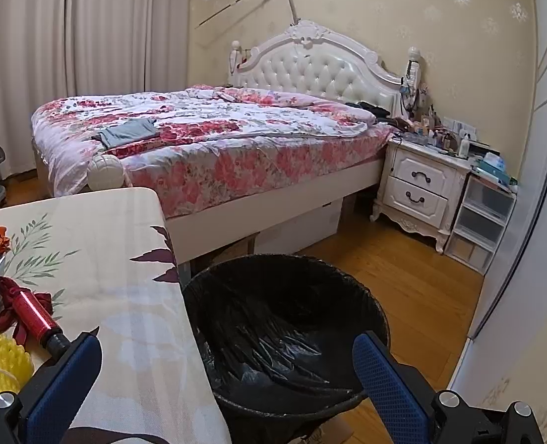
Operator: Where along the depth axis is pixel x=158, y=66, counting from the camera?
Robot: approximately 110.7in
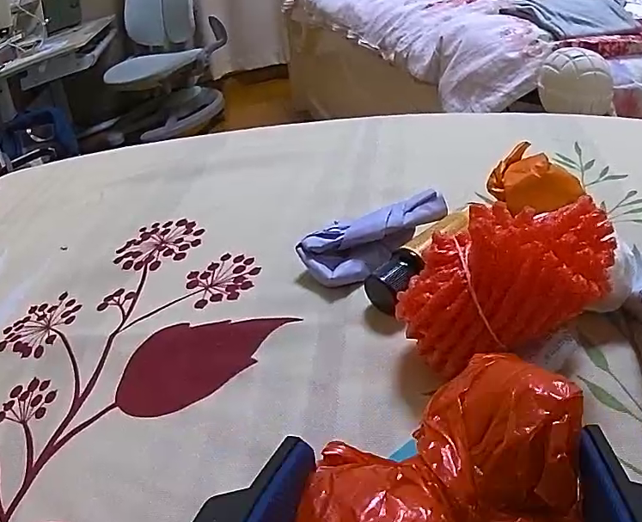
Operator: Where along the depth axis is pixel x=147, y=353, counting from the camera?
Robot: approximately 9.0in
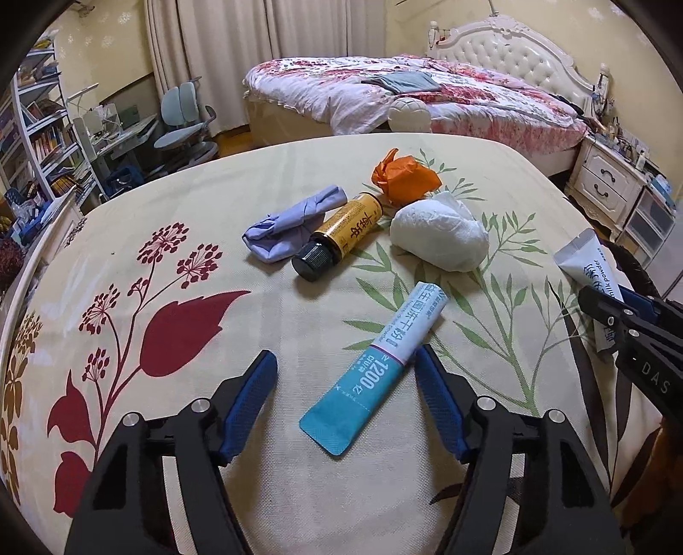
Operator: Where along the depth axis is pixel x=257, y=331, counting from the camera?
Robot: approximately 5.3in
